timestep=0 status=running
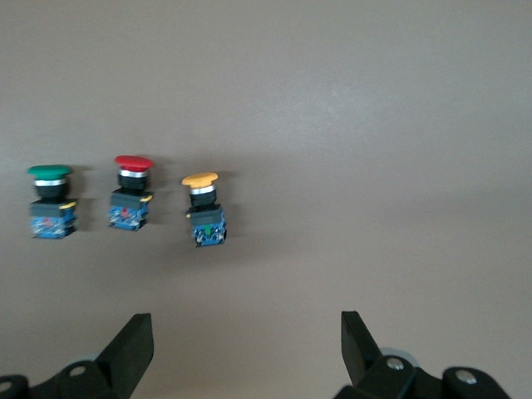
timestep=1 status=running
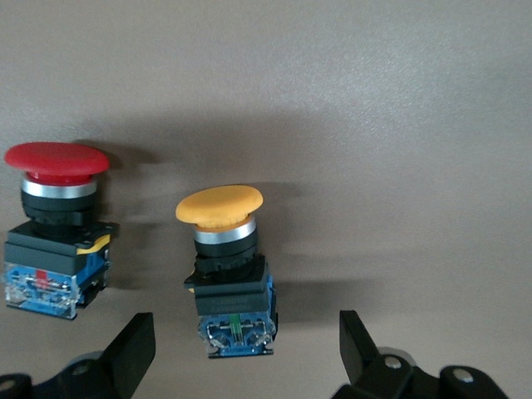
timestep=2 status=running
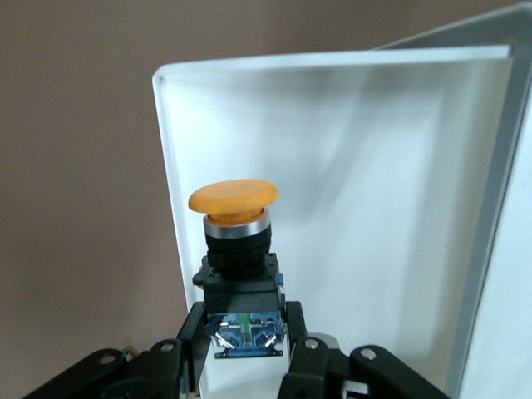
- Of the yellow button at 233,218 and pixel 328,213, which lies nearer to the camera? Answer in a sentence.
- For the yellow button at 233,218 versus pixel 328,213, closer to the camera is the yellow button at 233,218.
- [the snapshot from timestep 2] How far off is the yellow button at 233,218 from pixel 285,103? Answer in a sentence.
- The direct distance between pixel 285,103 and the yellow button at 233,218 works out to 114 mm.
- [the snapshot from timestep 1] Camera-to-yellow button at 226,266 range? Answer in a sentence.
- The depth at the yellow button at 226,266 is 143 mm.
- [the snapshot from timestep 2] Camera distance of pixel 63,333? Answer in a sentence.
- Pixel 63,333 sits 506 mm from the camera.
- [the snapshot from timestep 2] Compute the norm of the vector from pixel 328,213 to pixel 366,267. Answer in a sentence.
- Pixel 328,213 and pixel 366,267 sit about 59 mm from each other.
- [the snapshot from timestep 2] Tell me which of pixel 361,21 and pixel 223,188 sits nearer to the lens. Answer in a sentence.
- Of pixel 361,21 and pixel 223,188, the lower depth value goes to pixel 223,188.
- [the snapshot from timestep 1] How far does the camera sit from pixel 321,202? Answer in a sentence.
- The distance between the lens and pixel 321,202 is 162 mm.
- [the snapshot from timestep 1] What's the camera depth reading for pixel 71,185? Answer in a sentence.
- The depth at pixel 71,185 is 139 mm.
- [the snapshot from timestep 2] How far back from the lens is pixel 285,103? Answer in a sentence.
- The distance between the camera and pixel 285,103 comes out to 216 mm.
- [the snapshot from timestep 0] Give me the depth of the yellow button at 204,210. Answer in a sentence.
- From where the picture was taken, the yellow button at 204,210 is about 352 mm away.
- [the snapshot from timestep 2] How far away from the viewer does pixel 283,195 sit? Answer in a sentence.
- The z-distance from the camera to pixel 283,195 is 243 mm.
